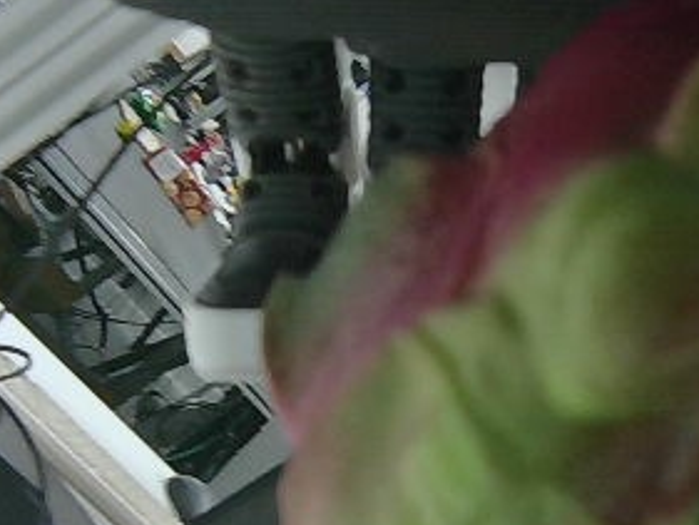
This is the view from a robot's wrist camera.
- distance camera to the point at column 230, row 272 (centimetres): 13
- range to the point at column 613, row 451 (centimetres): 7
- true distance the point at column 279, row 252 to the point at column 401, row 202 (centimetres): 4
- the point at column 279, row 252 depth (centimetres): 13
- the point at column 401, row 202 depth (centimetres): 9
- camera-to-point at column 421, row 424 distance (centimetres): 7
